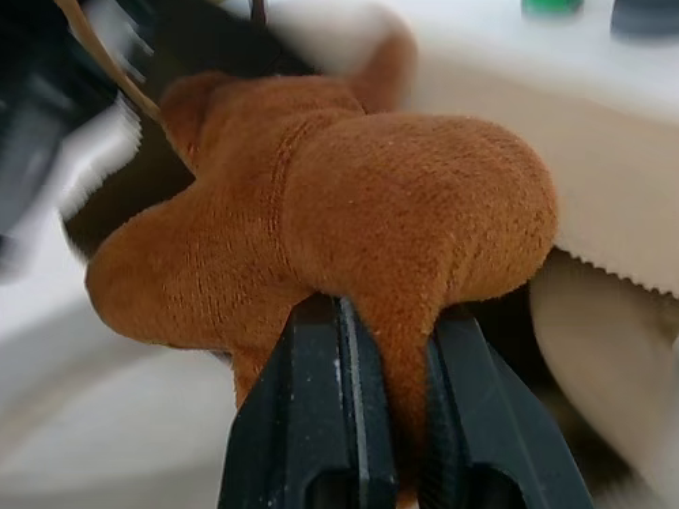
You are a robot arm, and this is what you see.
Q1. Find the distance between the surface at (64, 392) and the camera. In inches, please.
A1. Depth: 9.8 in.

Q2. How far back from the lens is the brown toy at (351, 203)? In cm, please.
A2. I'd estimate 7.9 cm.

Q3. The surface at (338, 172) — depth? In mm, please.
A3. It's about 85 mm away.

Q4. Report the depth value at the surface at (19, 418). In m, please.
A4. Estimated at 0.243 m.

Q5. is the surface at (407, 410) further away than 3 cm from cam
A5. Yes.

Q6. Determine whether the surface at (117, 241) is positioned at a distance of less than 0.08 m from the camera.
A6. No.

